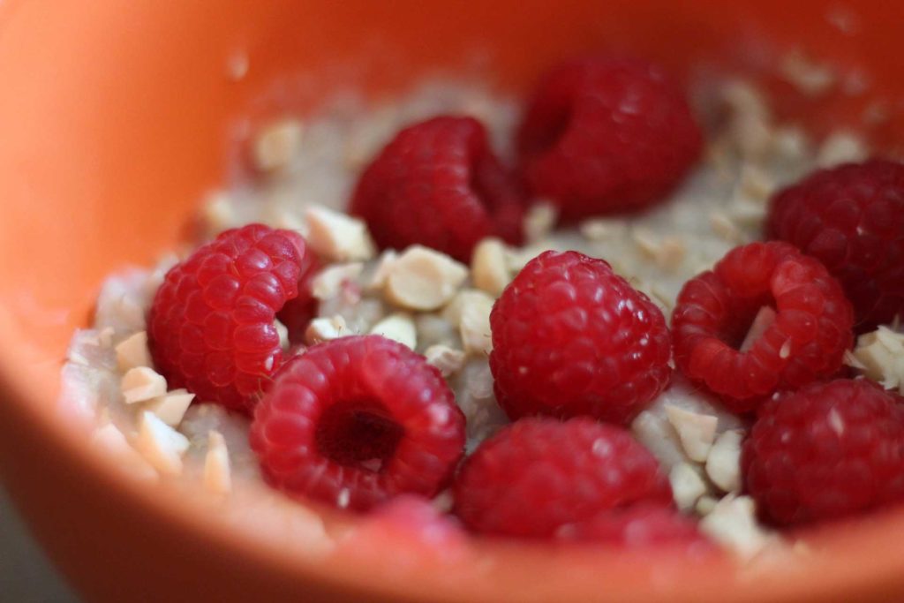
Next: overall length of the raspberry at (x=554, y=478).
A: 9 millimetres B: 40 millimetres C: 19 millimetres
C
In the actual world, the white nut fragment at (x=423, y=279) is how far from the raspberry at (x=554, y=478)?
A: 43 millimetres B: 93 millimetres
A
